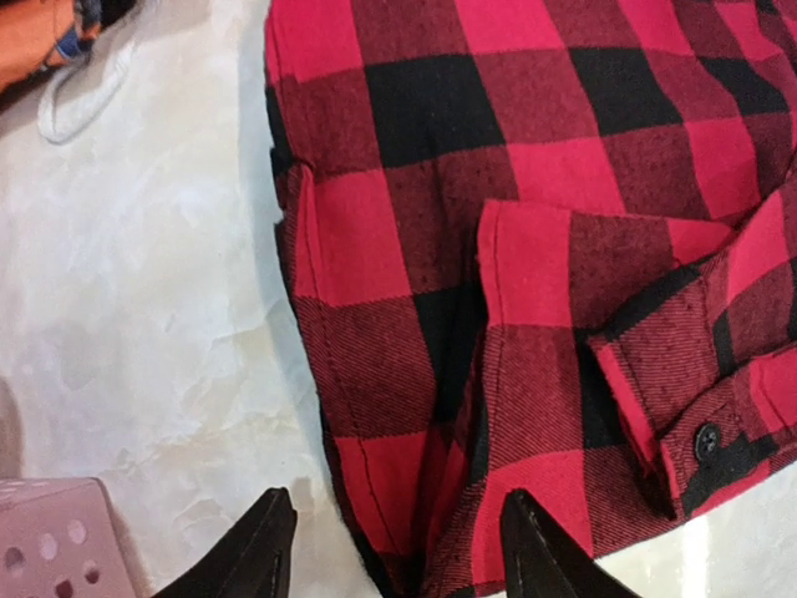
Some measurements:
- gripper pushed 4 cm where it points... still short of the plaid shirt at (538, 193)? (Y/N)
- Y
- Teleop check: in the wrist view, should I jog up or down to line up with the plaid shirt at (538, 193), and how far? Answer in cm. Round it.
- Up 6 cm
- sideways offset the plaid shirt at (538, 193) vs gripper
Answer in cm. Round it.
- Right 4 cm
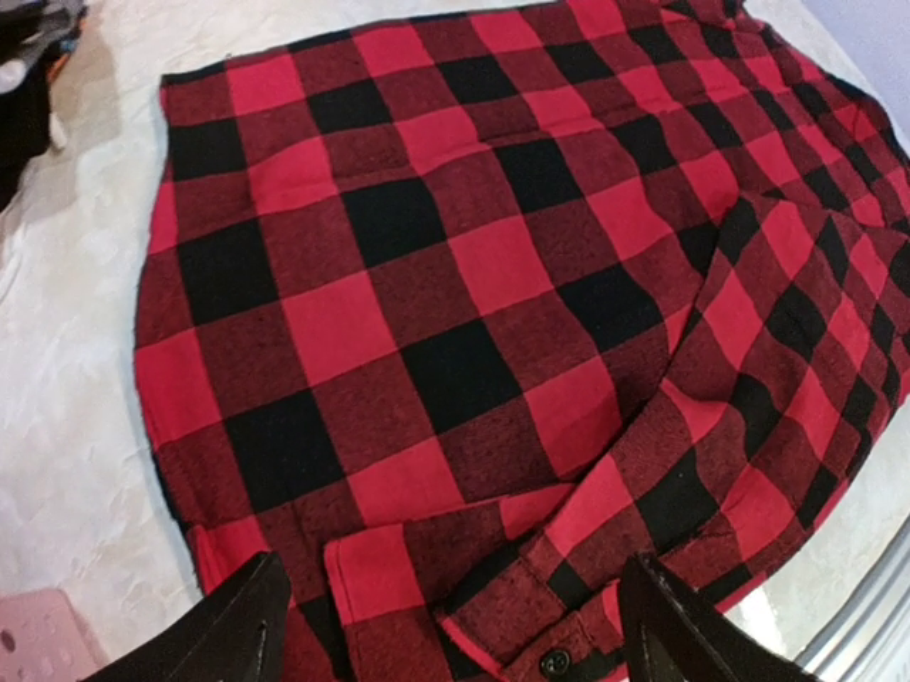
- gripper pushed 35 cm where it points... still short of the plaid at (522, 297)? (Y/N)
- N
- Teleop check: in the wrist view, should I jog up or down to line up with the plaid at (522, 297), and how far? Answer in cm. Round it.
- Up 1 cm
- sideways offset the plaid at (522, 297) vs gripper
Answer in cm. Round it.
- Right 3 cm
